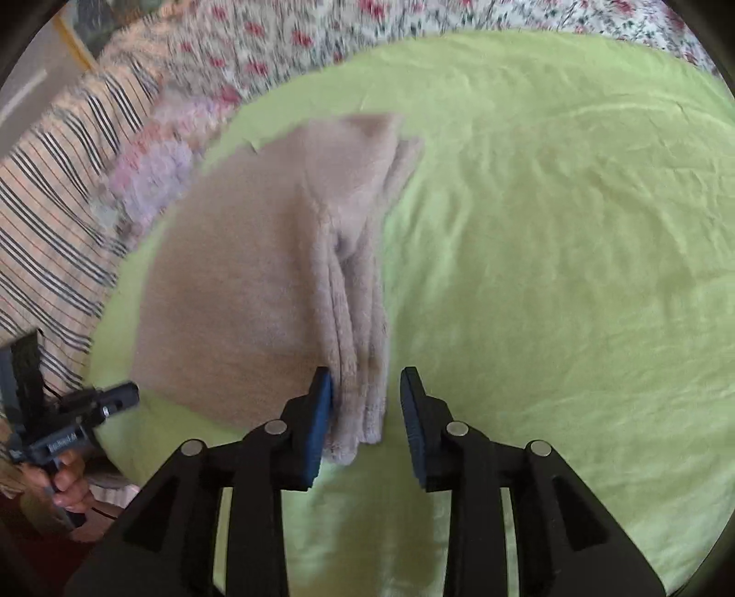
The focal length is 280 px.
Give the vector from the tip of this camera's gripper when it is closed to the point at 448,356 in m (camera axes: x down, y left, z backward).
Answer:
(-0.009, -0.043, -0.011)

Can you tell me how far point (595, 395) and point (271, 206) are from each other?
222 millimetres

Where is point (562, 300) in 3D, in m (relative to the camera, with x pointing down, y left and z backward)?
(-0.001, -0.101, -0.118)

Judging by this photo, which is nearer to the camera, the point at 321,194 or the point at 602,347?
the point at 602,347

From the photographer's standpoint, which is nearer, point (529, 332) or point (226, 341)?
point (529, 332)

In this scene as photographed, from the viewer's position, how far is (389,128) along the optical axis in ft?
0.682

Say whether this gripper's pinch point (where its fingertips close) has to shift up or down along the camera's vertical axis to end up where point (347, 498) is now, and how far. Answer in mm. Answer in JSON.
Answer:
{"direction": "down", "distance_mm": 67}

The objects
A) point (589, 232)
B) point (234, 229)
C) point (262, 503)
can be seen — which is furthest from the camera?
point (234, 229)

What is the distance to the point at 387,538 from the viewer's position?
0.102 metres

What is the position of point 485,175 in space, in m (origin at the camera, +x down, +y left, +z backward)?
(-0.103, -0.098, -0.198)

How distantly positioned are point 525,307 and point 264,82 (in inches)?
26.19

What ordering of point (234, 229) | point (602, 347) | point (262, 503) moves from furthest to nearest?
point (234, 229) > point (602, 347) > point (262, 503)

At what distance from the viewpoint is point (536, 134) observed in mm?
194

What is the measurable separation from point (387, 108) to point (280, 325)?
302 mm

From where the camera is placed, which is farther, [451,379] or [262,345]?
[262,345]

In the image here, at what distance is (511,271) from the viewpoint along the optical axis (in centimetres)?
14.4

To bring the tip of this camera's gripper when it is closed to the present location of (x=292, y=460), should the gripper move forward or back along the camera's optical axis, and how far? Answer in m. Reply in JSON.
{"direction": "back", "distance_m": 0.058}

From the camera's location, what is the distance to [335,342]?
0.135m

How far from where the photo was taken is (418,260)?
182 millimetres

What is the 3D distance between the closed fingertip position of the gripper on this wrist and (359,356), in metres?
0.015

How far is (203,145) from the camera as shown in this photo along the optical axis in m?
0.520

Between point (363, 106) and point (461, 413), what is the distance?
374mm

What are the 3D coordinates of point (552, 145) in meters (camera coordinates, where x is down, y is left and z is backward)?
(-0.137, -0.165, -0.178)

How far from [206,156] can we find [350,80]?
14.82 inches

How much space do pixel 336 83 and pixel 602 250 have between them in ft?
1.488

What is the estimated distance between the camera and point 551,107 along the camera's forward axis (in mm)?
193

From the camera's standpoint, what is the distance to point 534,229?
0.492 ft
